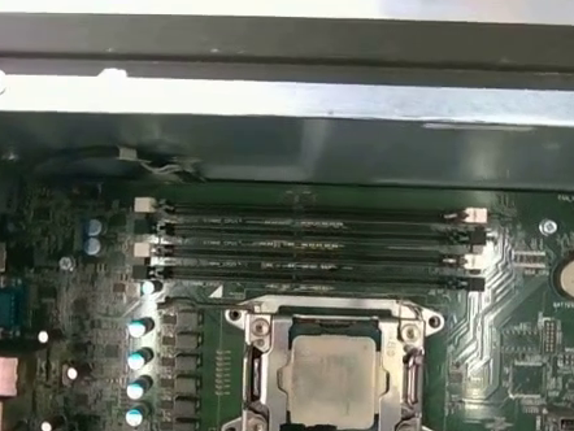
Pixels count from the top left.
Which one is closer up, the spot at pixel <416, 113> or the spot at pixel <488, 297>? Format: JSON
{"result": "spot at pixel <416, 113>"}
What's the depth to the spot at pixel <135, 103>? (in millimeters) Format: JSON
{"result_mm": 98}
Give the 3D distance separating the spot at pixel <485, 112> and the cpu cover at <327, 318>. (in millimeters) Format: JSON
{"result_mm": 155}
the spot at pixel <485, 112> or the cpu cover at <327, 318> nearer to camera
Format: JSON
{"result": "spot at pixel <485, 112>"}
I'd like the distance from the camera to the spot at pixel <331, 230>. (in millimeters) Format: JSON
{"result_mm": 243}
